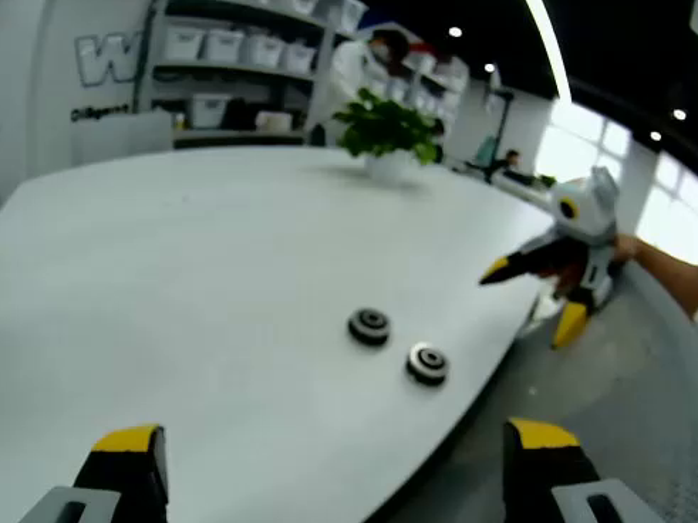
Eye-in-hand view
I want to know how far point (513, 130) is from the camera. (Unit: centimetres)
Answer:
387.4 centimeters.
Which is closer to where the photo was taken from, point (225, 43) or point (326, 491)?
Answer:
Point (326, 491) is closer.
Work out how far point (488, 265) is from the camera's viewpoint. (Unit: centimetres)
Answer:
It's 49.4 centimeters away.
Now find how far point (488, 265) is from point (565, 169). (Unit: centimetres)
Answer:
That's roughly 449.8 centimeters.
Where along the depth axis is point (357, 293), counting from the camera in centimetres?
Answer:
35.3 centimeters or so.
Tell me the distance from the viewpoint to point (575, 219). (Unit: centimetres)
Answer:
Maybe 25.6 centimeters.
If I'm looking through this camera, how far away is point (565, 169) in centimetres?
Answer:
It's about 352.8 centimeters away.
